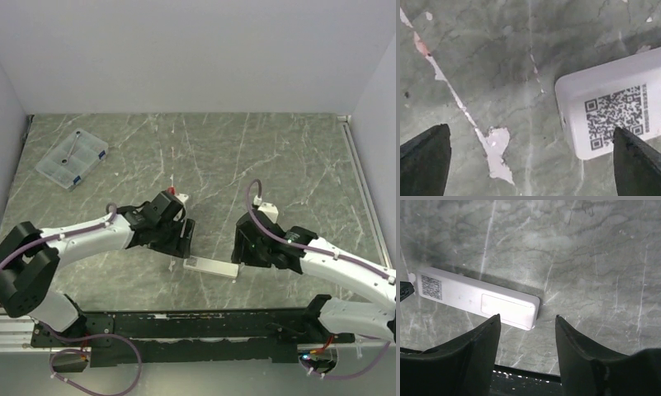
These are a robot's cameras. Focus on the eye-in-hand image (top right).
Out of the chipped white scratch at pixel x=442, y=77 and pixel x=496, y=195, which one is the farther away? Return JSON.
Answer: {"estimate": "pixel x=496, y=195"}
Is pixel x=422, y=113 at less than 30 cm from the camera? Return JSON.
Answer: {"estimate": true}
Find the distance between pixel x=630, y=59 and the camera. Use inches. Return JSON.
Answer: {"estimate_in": 7}
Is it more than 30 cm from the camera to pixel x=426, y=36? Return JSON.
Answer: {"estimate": false}
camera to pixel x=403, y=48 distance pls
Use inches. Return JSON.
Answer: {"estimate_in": 6}
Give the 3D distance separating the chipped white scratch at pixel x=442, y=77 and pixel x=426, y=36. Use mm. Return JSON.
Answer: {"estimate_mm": 19}
